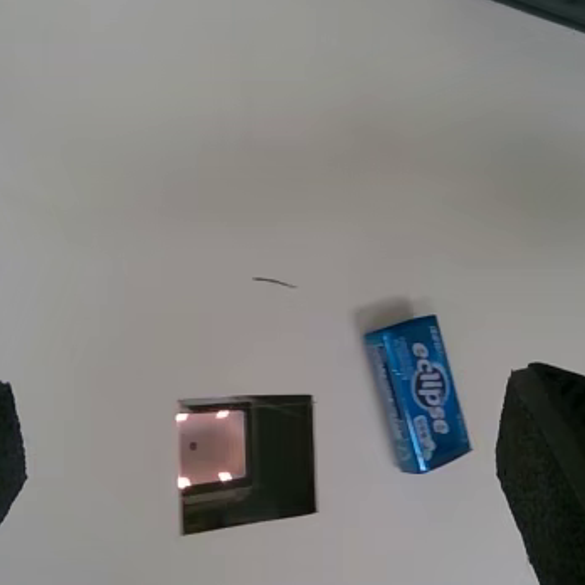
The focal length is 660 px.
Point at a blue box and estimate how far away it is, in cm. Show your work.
Position in the image: (409, 360)
Endpoints: (398, 322), (437, 467)
Span in the image = √((437 - 398)² + (467 - 322)²) = 150 px
Physical span ≈ 7.9 cm
Depth = focal length · physical span / span in the image = 660 · 7.9 / 150 = 34.8 cm
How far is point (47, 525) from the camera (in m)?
0.270
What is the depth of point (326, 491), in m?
0.338
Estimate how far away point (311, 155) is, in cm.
35.3
